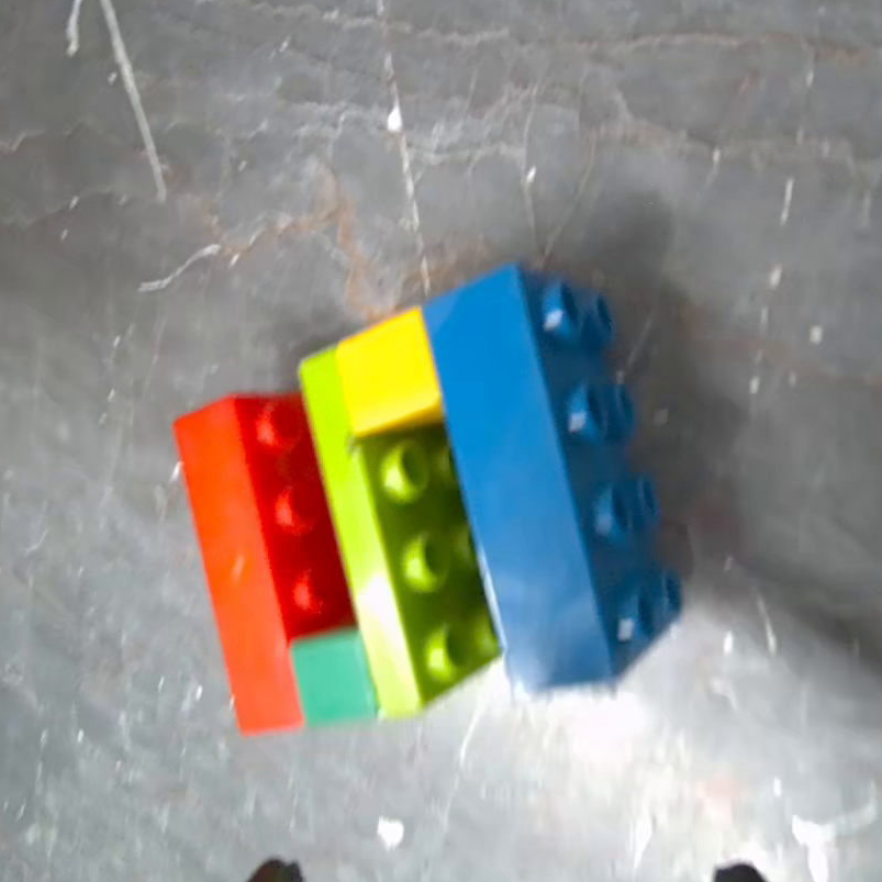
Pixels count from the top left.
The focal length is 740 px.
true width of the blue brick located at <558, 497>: 2.9 cm
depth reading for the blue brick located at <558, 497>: 11.5 cm
